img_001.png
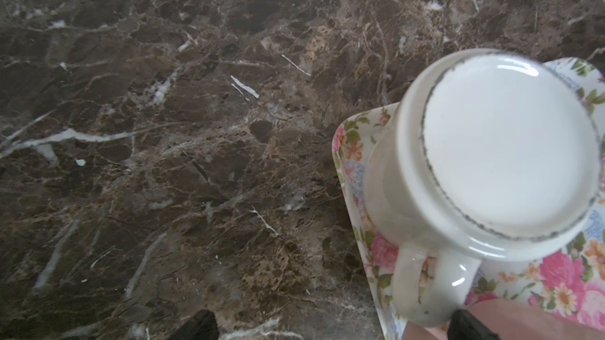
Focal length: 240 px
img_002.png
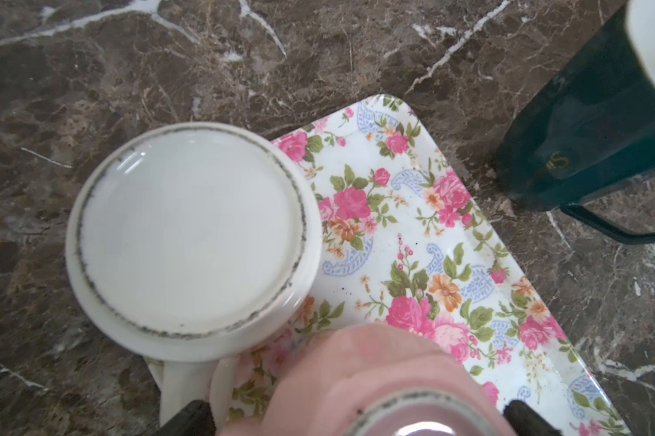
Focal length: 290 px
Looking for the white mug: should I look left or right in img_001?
right

